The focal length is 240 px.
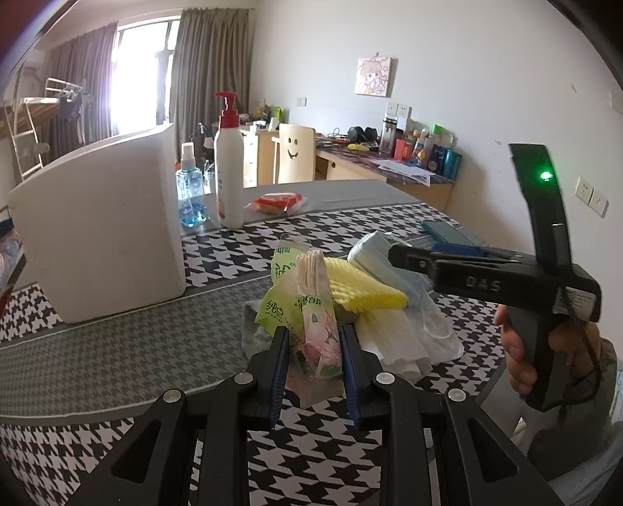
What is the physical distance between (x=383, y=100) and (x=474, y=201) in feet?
2.611

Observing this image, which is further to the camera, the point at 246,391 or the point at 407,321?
the point at 407,321

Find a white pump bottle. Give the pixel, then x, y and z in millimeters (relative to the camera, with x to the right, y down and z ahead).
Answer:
(230,171), at (-103, -123, 268)

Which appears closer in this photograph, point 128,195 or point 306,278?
point 306,278

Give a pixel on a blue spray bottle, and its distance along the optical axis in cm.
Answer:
(190, 191), 28.8 cm

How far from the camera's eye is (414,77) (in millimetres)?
883

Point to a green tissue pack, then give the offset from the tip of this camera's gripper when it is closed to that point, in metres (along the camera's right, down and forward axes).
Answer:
(282, 292), offset (-0.013, -0.025, -0.023)

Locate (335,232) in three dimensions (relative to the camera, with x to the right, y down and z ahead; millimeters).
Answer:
(32, -55, 338)

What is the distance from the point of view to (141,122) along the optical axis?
7.089ft

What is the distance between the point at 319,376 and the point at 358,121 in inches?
64.21

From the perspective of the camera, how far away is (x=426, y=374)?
0.169 metres

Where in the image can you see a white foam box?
(101,222)

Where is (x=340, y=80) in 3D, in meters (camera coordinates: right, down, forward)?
(0.194, -1.362, 1.311)

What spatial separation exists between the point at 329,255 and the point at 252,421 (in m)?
0.240

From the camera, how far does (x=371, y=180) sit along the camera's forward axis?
61.1 cm

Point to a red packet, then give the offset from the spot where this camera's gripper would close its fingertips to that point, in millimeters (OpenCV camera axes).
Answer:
[278,202], offset (-51, -138, 221)

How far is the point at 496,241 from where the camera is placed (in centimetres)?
85.5

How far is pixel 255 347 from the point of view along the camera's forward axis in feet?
0.564

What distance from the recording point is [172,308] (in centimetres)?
19.4

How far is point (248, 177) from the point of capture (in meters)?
1.794

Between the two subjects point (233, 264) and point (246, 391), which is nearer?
point (246, 391)

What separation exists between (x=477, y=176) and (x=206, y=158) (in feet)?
9.027

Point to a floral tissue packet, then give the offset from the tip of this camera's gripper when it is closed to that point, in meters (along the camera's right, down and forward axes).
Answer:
[317,323], offset (0.002, -0.013, -0.033)
